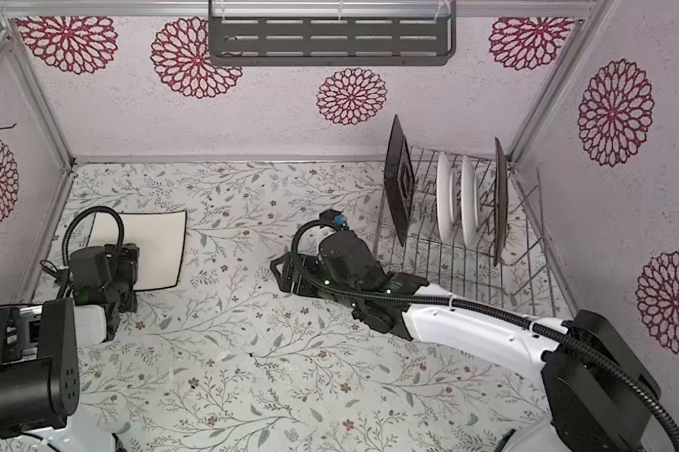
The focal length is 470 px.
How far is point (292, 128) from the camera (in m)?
1.220
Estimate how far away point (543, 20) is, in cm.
99.7
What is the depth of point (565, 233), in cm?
110.0
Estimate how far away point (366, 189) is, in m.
1.179
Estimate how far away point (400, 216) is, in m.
0.985
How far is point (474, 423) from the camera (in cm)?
83.5
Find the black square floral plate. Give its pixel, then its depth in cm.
(399, 176), 93.3 cm
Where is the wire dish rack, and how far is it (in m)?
(480, 228), 1.013 m
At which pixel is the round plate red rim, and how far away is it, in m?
(470, 182), 0.982 m
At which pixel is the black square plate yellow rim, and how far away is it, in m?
(502, 176), 0.931 m
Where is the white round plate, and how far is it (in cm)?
(445, 180), 98.2 cm
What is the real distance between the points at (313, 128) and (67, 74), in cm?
59.5
